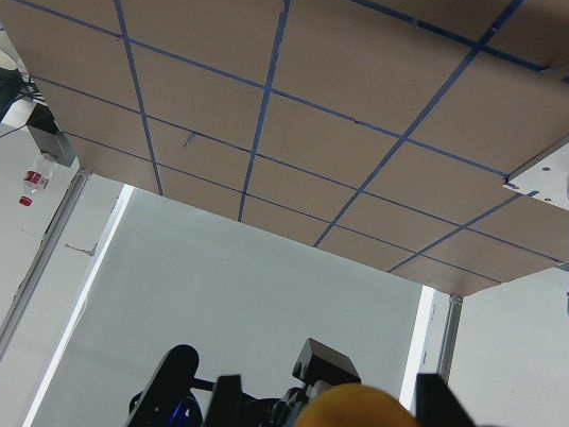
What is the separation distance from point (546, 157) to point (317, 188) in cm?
48.6

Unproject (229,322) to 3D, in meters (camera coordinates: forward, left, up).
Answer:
(2.430, 0.269, -0.537)

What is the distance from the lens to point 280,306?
2451mm

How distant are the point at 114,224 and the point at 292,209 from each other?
1.536m

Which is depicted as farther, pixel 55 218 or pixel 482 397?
pixel 482 397

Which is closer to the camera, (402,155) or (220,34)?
(220,34)

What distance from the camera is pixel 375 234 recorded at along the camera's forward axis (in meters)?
1.258

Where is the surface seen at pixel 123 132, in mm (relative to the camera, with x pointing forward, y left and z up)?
(1134, 366, 185)

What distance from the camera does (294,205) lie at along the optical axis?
48.71 inches

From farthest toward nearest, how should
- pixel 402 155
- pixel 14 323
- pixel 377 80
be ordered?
pixel 14 323
pixel 402 155
pixel 377 80

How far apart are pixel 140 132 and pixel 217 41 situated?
43.2 centimetres

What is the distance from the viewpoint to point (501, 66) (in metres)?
0.616

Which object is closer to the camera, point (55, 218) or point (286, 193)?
point (286, 193)

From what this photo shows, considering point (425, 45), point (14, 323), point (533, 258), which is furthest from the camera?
point (14, 323)

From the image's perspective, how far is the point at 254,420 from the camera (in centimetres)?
28.3

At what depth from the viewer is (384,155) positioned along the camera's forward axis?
0.894m

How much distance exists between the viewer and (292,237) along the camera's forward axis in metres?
1.468

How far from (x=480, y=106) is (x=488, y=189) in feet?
0.801

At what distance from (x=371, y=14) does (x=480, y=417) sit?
246.9 centimetres

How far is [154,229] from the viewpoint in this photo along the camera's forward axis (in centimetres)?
252.2

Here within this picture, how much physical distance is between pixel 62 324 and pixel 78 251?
362mm

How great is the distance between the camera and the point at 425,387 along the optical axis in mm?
146

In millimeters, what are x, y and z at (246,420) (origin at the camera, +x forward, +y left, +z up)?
(290, 22, -122)
